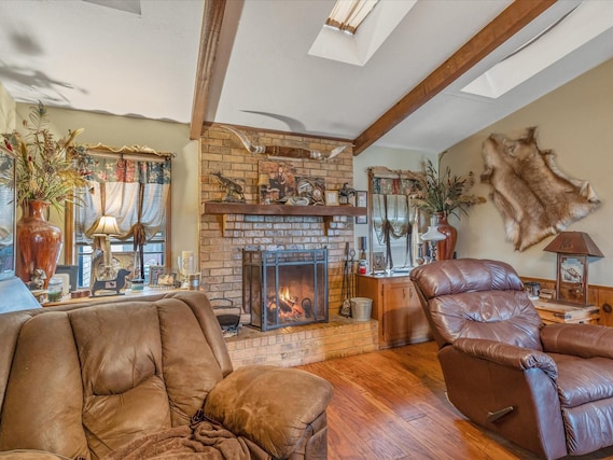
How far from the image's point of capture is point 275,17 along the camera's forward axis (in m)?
2.26

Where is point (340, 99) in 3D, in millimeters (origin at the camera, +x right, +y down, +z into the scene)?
(355, -1338, 3260)

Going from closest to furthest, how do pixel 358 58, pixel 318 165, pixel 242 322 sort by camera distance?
pixel 358 58 < pixel 242 322 < pixel 318 165

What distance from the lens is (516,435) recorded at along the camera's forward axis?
1.78 meters

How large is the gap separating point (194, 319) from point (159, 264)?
1.99 metres

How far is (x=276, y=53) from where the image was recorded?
258cm

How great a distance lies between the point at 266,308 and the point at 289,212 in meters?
1.05

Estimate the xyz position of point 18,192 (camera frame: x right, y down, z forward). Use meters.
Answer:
(-2.15, -0.28, 2.37)

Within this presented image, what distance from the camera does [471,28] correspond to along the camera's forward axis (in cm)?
250

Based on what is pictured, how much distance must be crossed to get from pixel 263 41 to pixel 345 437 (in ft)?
9.46

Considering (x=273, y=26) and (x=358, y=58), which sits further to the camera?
(x=358, y=58)

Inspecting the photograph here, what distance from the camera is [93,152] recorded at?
3091 millimetres

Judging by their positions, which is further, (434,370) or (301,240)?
(301,240)

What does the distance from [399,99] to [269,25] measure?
1599 millimetres

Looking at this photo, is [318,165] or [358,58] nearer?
[358,58]

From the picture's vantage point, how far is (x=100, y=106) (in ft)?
9.99

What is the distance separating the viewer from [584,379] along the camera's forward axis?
176cm

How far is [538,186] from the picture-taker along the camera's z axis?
11.5 ft

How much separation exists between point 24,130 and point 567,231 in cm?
535

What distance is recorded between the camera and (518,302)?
254 cm

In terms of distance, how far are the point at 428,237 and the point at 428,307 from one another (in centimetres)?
149

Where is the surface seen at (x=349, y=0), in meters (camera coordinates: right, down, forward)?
(0.34, -1.79, 2.47)

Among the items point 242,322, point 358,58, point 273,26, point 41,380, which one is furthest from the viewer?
point 242,322
